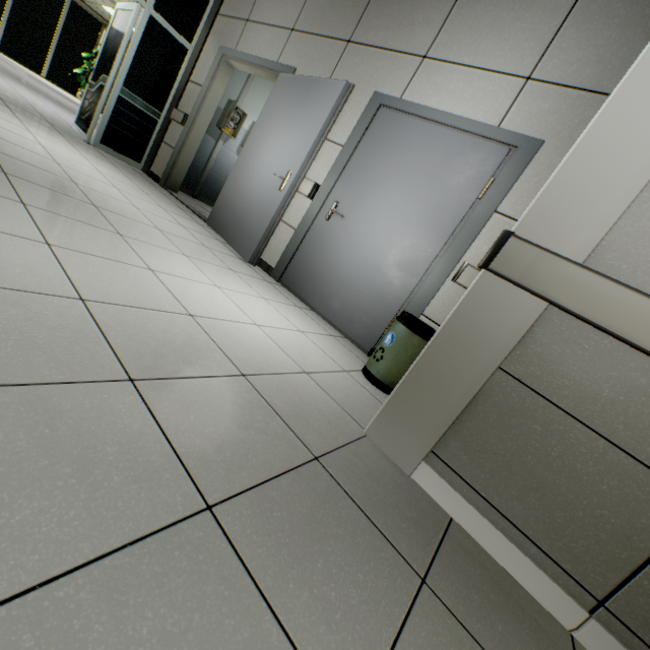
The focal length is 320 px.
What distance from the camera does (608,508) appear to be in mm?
1177

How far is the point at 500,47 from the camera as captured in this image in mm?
2734

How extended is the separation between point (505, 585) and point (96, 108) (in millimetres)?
6834

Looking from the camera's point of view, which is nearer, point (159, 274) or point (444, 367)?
point (444, 367)

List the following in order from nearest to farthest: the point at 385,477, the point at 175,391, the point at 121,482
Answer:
the point at 121,482 → the point at 175,391 → the point at 385,477

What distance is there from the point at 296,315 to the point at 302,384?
1.24m

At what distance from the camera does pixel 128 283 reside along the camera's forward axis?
1639 mm

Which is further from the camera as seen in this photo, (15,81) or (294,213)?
(15,81)

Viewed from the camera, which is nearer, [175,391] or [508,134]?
[175,391]

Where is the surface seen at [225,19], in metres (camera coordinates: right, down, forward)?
(-1.45, -4.47, 4.76)

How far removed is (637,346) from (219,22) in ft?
21.2

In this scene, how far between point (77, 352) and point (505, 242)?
1.66m

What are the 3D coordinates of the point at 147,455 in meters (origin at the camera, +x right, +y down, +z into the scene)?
(-0.46, 0.34, 0.85)

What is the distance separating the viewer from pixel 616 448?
1.18 m

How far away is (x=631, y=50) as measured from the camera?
7.48 ft

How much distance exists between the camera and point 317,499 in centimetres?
106

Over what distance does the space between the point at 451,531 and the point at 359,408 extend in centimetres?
74

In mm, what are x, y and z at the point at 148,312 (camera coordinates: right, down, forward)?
(-815, -59, 1504)

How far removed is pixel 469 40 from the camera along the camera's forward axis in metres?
2.88

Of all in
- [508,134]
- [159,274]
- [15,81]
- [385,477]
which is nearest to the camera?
[385,477]

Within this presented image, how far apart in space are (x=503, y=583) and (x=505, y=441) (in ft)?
1.67

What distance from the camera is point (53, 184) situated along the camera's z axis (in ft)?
7.66

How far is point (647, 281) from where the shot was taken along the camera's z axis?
1.18m
